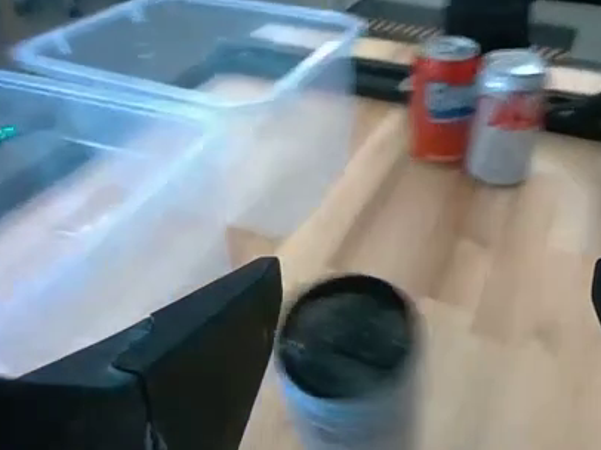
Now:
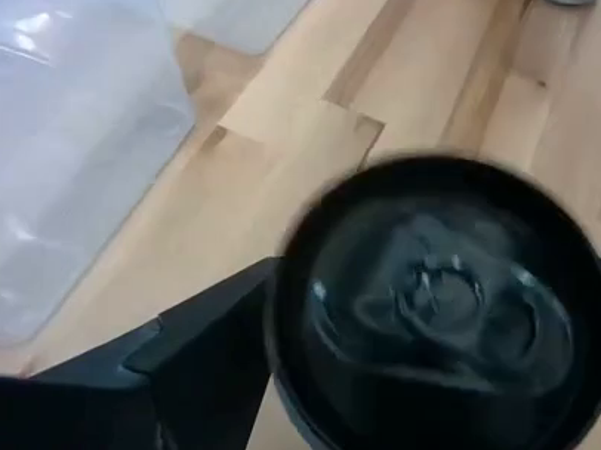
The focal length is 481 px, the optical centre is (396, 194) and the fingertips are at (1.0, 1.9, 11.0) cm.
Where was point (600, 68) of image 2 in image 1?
[528, 230]
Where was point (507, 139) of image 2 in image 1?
[458, 288]
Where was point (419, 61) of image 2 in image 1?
[395, 235]
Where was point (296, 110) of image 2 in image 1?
[307, 276]
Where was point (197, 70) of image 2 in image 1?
[239, 252]
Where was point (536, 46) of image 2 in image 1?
[480, 218]
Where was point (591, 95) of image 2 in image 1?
[521, 250]
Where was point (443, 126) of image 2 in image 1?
[409, 280]
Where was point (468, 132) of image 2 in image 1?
[429, 284]
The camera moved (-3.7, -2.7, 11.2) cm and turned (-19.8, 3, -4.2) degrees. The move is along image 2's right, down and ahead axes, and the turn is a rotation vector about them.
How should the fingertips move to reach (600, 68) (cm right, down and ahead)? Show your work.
In image 1: (528, 230)
Lens distortion: small
With the camera's turn undone = (528, 230) rotated by (19.8, -3, 4.2) degrees = (508, 70)
Shift in x = 508 - 600 = -92 px
Pixels from centre = 508 - 396 = 112 px
Depth = (focal length * move right - pixels from centre * move ahead) / shift = (481 * (-3.7) - 112 * 11.2) / (-92) = (-1779.7 - 1254.4) / (-92) = -3034.1 / (-92) = 33.0 cm
Right of the camera ≈ 14.1 cm
Down from the camera ≈ -8.7 cm
Offset = (right, down, depth) - fingertips = (14.1, -8.7, 33.0) - (1.0, 1.9, 11.0) = (13.1, -10.6, 22.0) cm
Between the fingers? no
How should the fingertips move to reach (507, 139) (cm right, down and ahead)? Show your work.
In image 1: (458, 288)
Lens distortion: small
With the camera's turn undone = (458, 288) rotated by (19.8, -3, 4.2) degrees = (431, 123)
Shift in x = 431 - 507 = -76 px
Pixels from centre = 431 - 396 = 35 px
Depth = (focal length * move right - pixels from centre * move ahead) / shift = (481 * (-3.7) - 35 * 11.2) / (-76) = (-1779.7 - 392) / (-76) = -2171.7 / (-76) = 28.6 cm
Right of the camera = (x - centre x) * depth / focal length = (507 - 396) * 28.6 / 481 = 6.6 cm
Down from the camera = (y - centre y) * depth / focal length = (139 - 194) * 28.6 / 481 = -3.3 cm
Offset = (right, down, depth) - fingertips = (6.6, -3.3, 28.6) - (1.0, 1.9, 11.0) = (5.6, -5.2, 17.6) cm
Between the fingers? no
